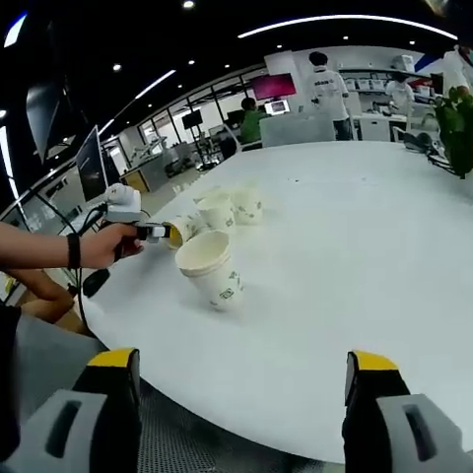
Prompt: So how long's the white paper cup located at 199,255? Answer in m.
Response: 0.107 metres

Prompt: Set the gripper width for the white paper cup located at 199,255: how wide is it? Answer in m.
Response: 0.057 metres

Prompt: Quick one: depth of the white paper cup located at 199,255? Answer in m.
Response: 0.267 metres

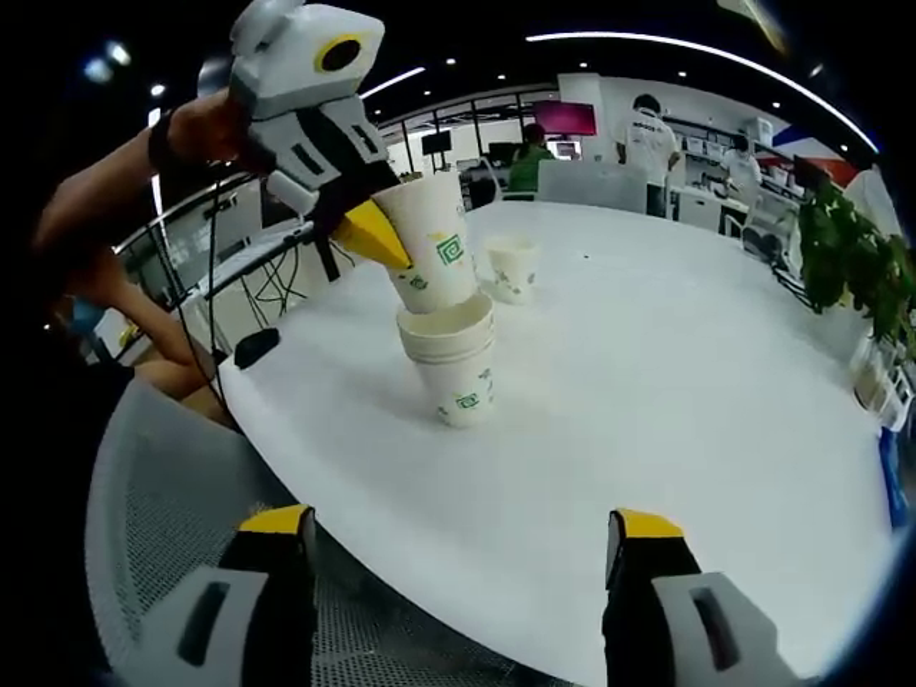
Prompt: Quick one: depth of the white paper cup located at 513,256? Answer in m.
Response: 0.371 metres

